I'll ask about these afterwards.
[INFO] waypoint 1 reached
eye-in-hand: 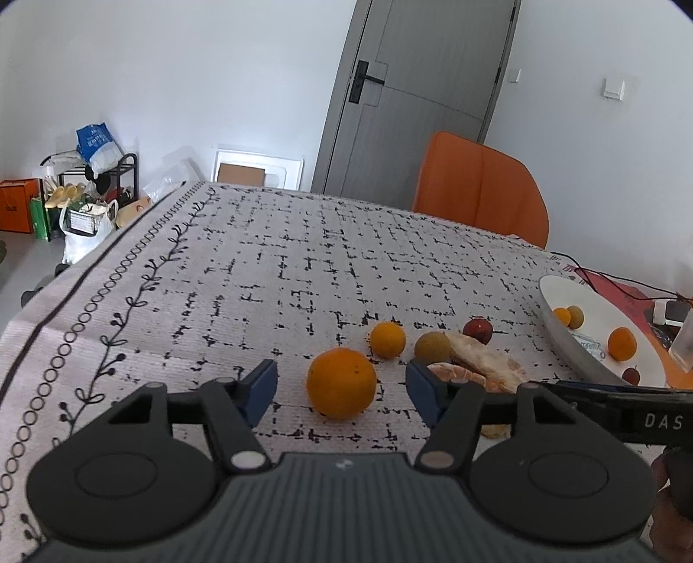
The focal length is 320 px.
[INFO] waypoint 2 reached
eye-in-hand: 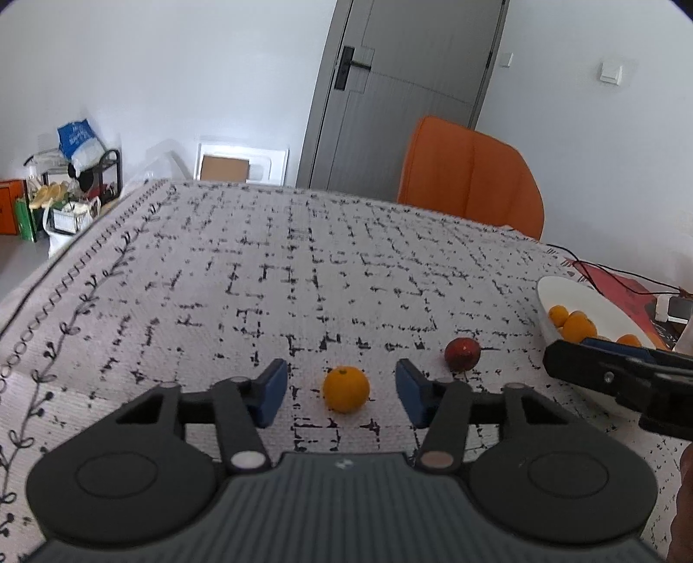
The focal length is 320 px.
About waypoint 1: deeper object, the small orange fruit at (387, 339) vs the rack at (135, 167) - The rack
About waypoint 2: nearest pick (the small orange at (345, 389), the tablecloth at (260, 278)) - The small orange
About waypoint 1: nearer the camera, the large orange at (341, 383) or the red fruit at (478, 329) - The large orange
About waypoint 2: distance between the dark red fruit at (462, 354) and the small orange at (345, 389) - 8.8 cm
